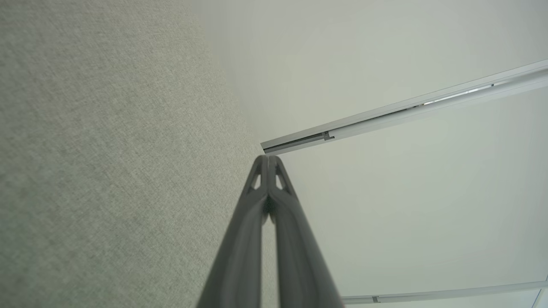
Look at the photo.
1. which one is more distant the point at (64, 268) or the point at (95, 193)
The point at (95, 193)
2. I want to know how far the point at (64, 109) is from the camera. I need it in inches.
5.1 in
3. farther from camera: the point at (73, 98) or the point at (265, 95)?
The point at (265, 95)
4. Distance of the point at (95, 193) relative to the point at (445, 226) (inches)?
45.0 in
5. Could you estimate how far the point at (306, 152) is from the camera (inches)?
31.3 in
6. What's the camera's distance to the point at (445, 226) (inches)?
33.5 in
